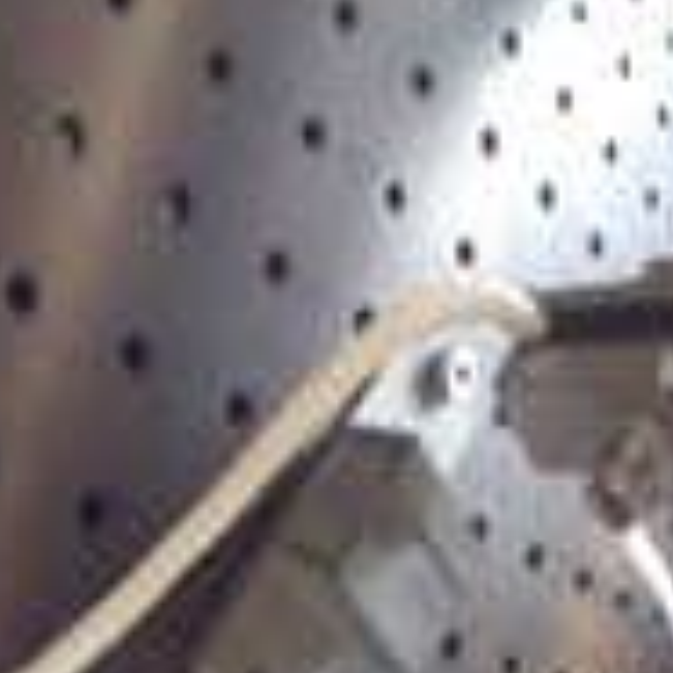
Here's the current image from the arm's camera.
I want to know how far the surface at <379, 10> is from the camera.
About 178 millimeters from the camera.

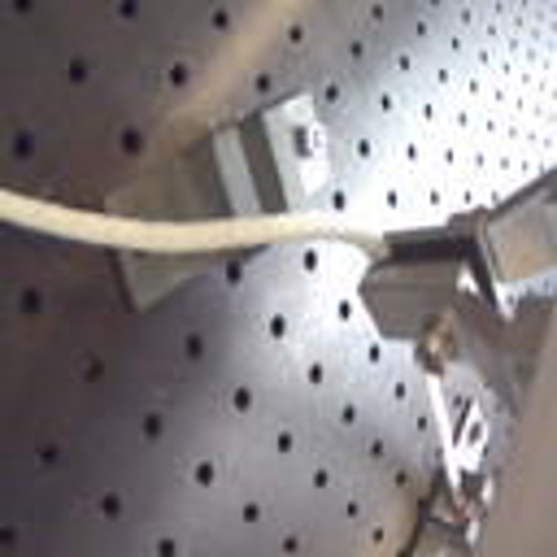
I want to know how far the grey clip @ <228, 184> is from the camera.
About 127 millimeters from the camera.

